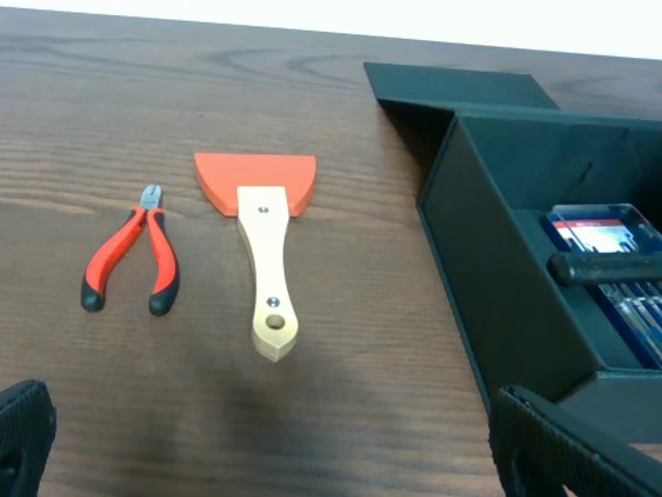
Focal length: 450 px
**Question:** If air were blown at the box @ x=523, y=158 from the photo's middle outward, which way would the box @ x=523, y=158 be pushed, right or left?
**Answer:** right

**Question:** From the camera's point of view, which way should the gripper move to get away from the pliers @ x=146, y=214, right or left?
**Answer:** right

